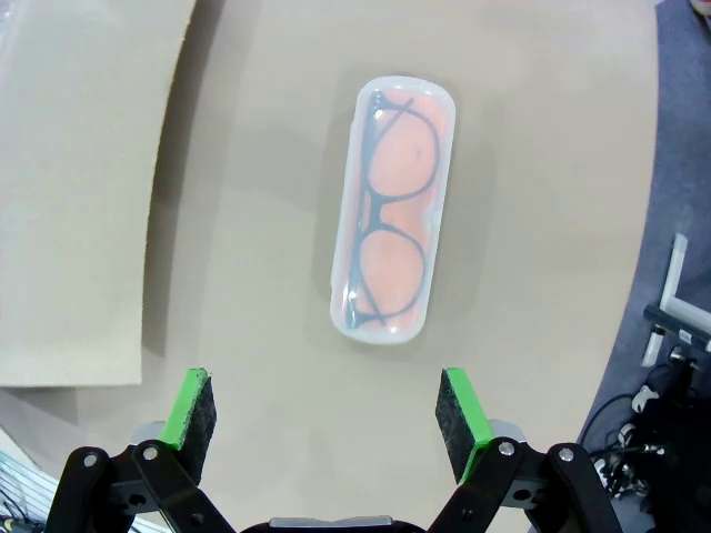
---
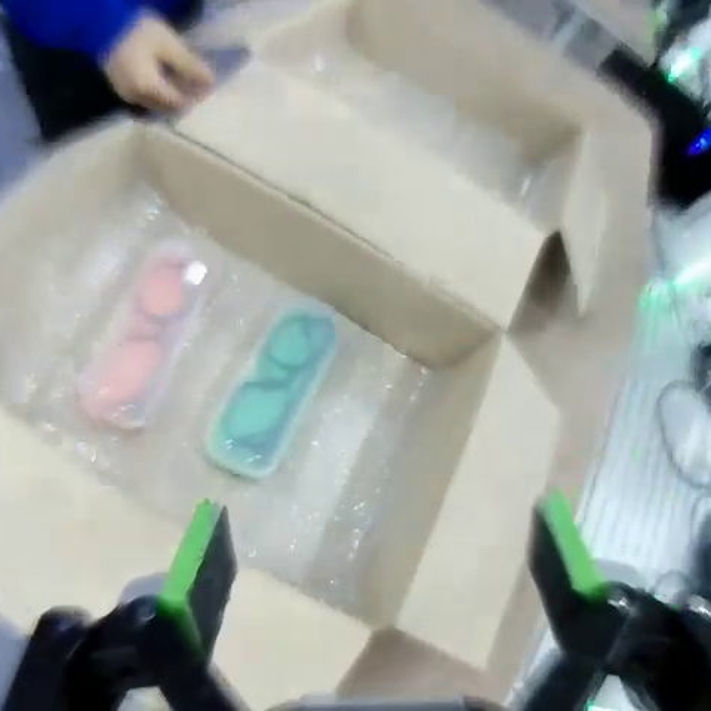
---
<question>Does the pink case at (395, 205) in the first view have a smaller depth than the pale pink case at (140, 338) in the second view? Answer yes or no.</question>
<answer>Yes.</answer>
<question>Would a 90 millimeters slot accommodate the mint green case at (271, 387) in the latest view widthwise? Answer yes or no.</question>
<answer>Yes.</answer>
